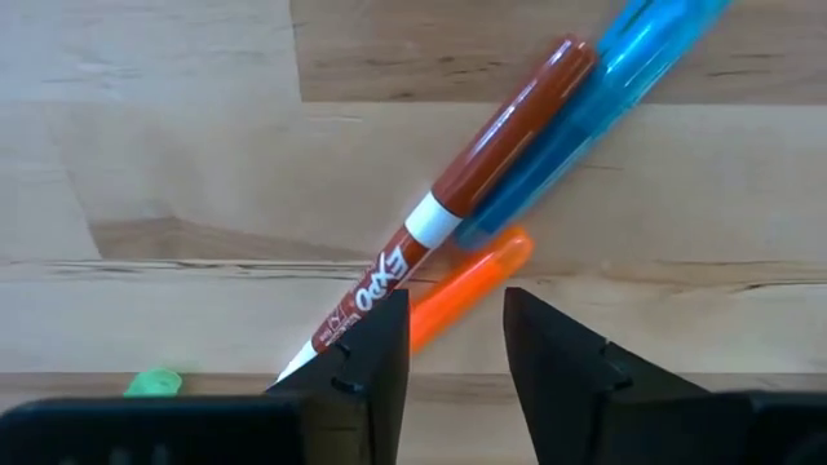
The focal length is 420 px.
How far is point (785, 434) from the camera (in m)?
0.036
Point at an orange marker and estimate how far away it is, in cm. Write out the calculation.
Location: (449, 299)
Opposite edges: (453, 273), (476, 302)
Size in pixels = √((476 - 453)² + (302 - 273)²) = 37 px
Actual size ≈ 1.1 cm
Distance = focal length · actual size / size in pixels = 420 · 1.1 / 37 = 12.5 cm
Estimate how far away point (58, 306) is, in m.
0.134
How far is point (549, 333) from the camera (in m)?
0.078
